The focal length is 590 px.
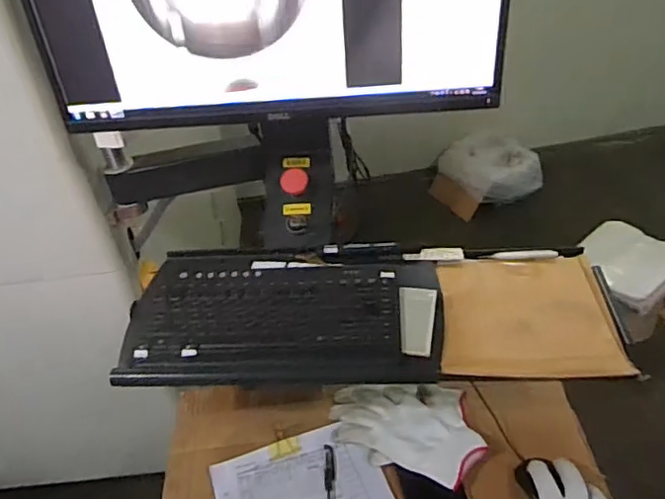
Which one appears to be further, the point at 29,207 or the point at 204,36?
the point at 29,207

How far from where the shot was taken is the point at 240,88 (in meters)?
0.73

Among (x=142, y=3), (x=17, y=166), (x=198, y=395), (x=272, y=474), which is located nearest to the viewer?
(x=142, y=3)

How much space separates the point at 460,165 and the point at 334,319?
1.75 metres

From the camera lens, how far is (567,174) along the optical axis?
2.18m

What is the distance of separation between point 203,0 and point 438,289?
17.24 inches

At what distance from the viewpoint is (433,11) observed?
2.237ft

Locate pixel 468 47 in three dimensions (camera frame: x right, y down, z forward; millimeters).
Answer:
(161, -238, 702)

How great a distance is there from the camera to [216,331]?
2.292 ft

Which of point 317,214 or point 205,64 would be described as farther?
point 317,214

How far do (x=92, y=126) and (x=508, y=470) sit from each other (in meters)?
0.69

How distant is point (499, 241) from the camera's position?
2343mm

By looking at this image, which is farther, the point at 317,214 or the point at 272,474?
the point at 317,214

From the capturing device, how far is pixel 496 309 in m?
0.72

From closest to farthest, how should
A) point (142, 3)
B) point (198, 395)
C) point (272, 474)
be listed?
point (142, 3)
point (272, 474)
point (198, 395)

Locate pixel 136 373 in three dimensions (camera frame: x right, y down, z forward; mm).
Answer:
(-225, 142, 670)

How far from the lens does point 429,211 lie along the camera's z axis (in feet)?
8.18

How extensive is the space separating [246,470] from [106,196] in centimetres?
48.4

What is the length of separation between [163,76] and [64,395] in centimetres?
93.4

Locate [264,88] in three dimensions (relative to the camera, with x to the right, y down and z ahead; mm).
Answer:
(-84, -197, 729)

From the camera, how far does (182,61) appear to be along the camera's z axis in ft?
2.34

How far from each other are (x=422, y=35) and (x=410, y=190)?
71.78 inches

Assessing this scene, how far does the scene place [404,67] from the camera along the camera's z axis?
711mm
